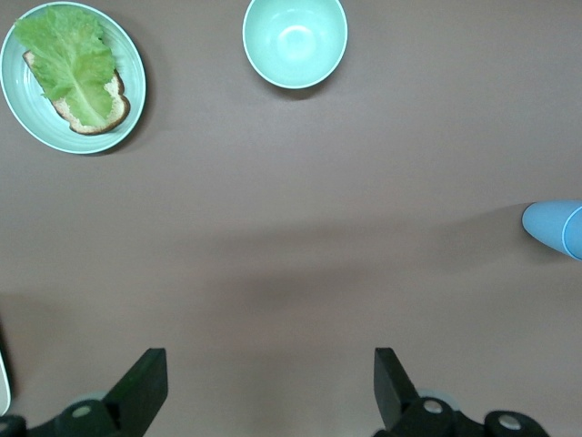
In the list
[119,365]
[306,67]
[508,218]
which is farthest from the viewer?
[119,365]

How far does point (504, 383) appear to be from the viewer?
0.610m

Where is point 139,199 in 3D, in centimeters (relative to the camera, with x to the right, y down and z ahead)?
(-23.9, -3.5, 54.5)

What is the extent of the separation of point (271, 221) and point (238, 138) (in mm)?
135

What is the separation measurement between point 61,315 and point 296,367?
1.320 ft

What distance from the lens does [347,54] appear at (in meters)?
0.506

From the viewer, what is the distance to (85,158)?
1.747 feet

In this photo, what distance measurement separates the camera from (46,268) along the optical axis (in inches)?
22.26

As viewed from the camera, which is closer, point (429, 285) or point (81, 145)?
point (81, 145)

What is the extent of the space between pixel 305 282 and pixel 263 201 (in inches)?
5.81

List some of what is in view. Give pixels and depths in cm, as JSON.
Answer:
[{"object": "green plate", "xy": [137, 68], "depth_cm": 49.1}, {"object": "pale green bowl", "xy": [296, 41], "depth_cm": 49.3}]

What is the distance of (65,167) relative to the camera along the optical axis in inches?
21.04

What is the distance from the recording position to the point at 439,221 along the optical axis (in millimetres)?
554

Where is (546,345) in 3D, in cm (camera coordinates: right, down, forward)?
(43.1, 21.0, 59.7)

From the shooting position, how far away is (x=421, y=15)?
0.496m

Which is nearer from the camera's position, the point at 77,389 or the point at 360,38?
the point at 360,38

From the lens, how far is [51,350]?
1.949 ft

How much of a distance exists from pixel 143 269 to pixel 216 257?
0.122 m
